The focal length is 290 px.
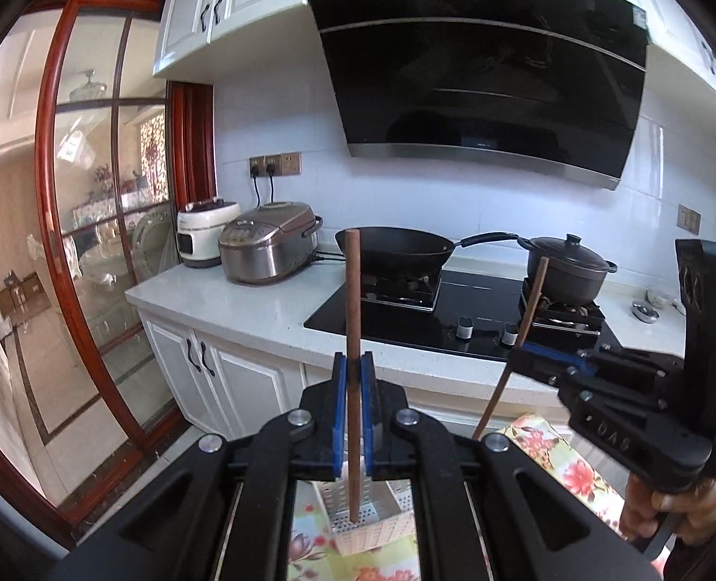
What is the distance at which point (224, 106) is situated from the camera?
3.367ft

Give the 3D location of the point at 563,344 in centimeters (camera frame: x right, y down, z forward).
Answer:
(46.7, 12.2, 52.4)

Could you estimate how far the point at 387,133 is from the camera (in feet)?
2.50

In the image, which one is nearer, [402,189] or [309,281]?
[309,281]

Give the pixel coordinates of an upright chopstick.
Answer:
[353,357]

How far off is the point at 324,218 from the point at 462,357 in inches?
30.37

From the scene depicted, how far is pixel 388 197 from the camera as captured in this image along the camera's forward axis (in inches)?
38.25

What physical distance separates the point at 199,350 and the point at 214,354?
0.06 meters

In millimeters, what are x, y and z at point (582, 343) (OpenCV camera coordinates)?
(530, 123, 517)

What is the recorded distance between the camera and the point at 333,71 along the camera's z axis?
626mm

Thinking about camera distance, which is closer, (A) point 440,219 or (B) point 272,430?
(B) point 272,430

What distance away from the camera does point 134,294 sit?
2.619 ft

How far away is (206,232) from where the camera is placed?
3.075ft

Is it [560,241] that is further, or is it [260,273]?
[260,273]

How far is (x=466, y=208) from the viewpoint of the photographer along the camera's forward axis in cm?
89.1

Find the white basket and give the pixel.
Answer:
[379, 520]

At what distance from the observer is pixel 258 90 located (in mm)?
950

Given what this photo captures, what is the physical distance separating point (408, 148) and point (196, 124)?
3.346ft

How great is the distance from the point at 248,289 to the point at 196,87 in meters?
1.06
